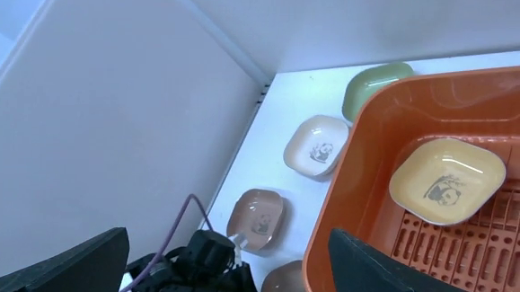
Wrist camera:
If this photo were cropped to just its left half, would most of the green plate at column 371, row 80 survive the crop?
no

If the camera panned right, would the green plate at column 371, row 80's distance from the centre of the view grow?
no

